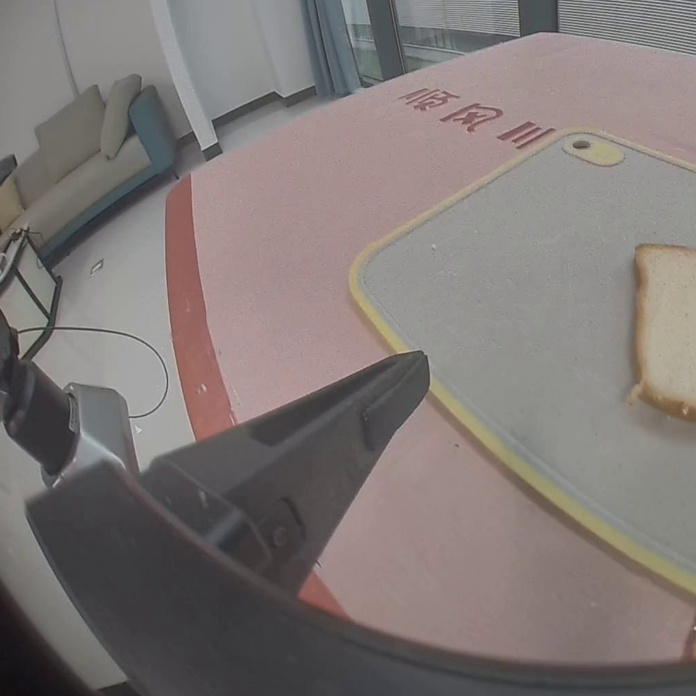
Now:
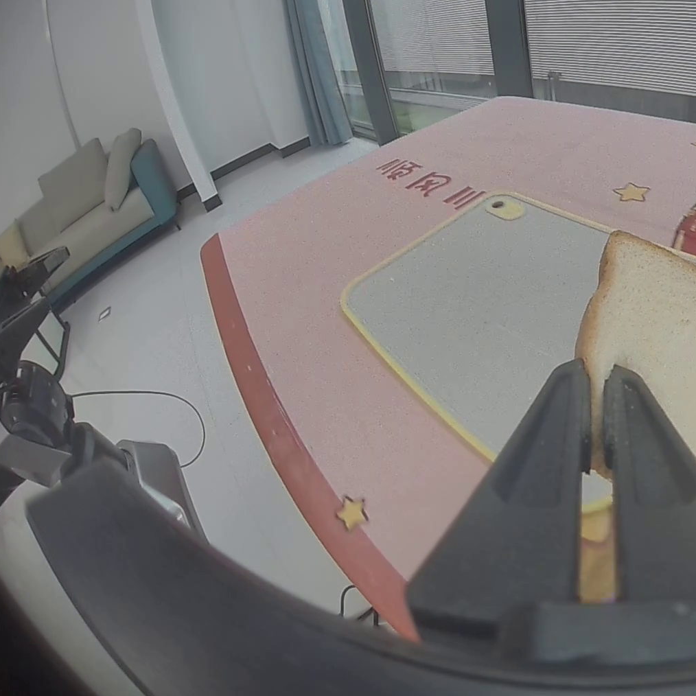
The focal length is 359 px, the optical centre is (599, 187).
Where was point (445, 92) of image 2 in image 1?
[460, 50]
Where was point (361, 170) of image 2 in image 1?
[377, 100]
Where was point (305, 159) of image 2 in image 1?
[310, 107]
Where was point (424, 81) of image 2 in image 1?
[440, 38]
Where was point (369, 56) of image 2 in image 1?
[383, 8]
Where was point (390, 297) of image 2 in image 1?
[430, 274]
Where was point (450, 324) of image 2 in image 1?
[546, 326]
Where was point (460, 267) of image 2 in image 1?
[544, 229]
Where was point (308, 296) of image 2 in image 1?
[295, 265]
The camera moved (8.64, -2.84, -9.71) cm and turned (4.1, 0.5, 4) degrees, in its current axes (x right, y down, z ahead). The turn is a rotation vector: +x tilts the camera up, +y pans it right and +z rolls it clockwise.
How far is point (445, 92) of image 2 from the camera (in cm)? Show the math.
Same point in image 1: (460, 50)
Lens distortion: too large to triangulate
Depth ~ 199.7 cm
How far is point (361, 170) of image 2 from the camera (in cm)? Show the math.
Same point in image 1: (377, 100)
Lens distortion: too large to triangulate
Depth ~ 46.6 cm
